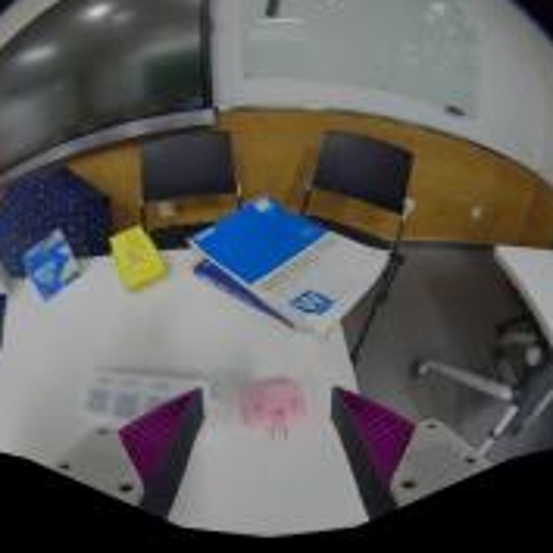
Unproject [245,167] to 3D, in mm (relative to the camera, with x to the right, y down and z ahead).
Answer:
(-166, -596, 1399)

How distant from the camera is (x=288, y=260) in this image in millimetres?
469

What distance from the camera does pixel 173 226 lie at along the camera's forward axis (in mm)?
1216

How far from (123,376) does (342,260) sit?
0.39m

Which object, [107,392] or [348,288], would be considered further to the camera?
[348,288]

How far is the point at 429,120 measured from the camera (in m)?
1.25

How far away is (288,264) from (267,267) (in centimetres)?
3.8

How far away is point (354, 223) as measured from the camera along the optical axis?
1719 mm

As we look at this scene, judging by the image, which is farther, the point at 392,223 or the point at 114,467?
the point at 392,223

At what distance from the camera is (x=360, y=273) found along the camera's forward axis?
0.44m

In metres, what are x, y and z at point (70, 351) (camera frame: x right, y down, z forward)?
(-0.333, 0.117, 0.334)

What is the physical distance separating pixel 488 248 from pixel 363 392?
203.2 centimetres

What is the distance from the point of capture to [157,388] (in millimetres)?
283

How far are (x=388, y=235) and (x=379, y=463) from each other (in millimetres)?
1934

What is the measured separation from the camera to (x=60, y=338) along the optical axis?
0.35 meters

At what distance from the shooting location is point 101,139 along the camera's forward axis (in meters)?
1.03

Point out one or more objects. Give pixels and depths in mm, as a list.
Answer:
- blue folder (264, 248): 491 mm
- blue box (54, 264): 403 mm
- yellow box (139, 257): 449 mm

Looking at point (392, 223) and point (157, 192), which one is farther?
point (392, 223)
